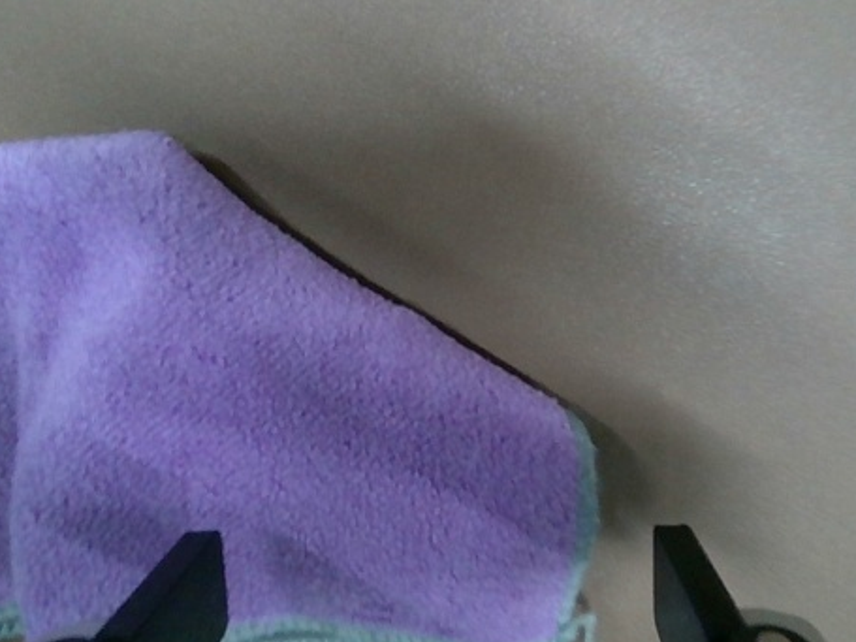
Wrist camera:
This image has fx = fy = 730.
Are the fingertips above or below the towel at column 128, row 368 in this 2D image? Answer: below
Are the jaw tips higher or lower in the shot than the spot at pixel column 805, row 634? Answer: higher
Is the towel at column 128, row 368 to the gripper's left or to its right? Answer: left
